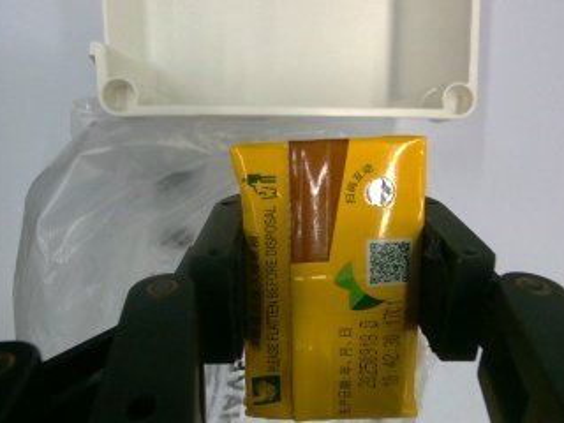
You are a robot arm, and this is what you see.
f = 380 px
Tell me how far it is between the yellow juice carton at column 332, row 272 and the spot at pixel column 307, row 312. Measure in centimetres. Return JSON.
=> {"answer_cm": 1.1}
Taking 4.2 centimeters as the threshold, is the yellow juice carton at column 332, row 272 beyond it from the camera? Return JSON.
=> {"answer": true}
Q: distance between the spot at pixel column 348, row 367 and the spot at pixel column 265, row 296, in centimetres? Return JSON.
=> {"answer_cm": 2.5}
